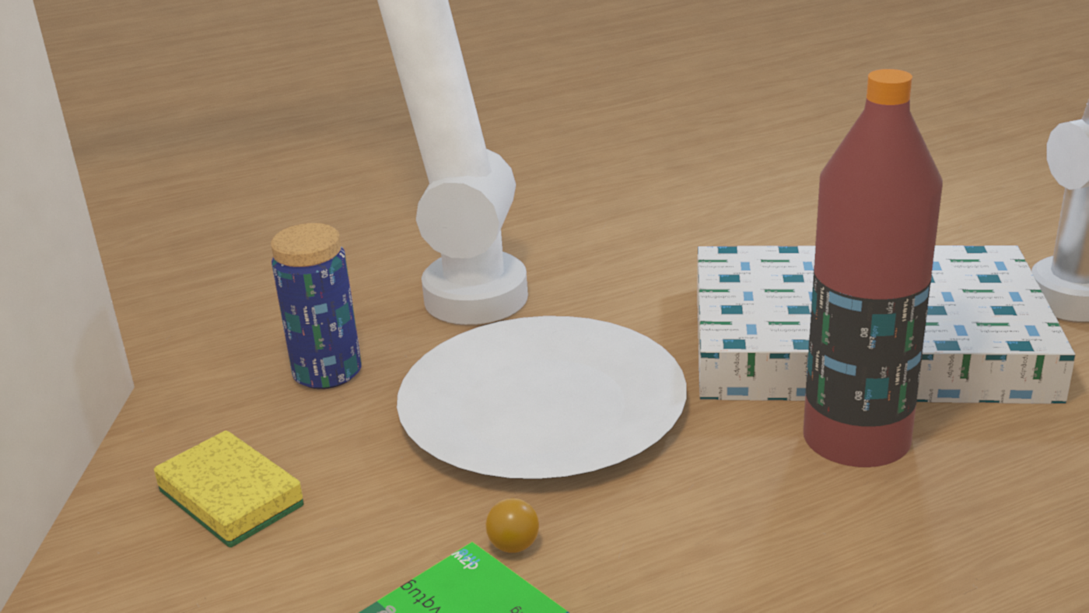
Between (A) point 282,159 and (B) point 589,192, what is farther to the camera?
(A) point 282,159

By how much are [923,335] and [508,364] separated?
14.90 inches

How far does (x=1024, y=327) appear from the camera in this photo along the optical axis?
3.426 ft

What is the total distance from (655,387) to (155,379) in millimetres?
471

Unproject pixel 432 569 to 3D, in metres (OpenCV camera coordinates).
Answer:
(-0.075, 0.178, 0.818)

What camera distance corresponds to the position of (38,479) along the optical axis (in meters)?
0.94

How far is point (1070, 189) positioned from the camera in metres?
1.11

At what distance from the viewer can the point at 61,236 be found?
38.93 inches

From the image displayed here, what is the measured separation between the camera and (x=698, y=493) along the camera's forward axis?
952 millimetres

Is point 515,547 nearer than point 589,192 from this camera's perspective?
Yes

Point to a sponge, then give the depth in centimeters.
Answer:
[229,488], 94.9 centimeters

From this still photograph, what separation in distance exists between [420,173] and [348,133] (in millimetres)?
189

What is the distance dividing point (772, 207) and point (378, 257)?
45.5cm

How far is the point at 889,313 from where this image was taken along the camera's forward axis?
898 mm

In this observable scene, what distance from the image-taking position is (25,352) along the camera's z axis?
0.92m

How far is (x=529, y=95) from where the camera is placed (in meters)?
1.77

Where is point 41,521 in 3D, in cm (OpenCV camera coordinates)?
(-39.2, 16.8, 94.2)

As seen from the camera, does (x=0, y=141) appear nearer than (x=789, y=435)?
Yes

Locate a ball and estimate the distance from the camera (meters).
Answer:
[512,525], 0.880 meters
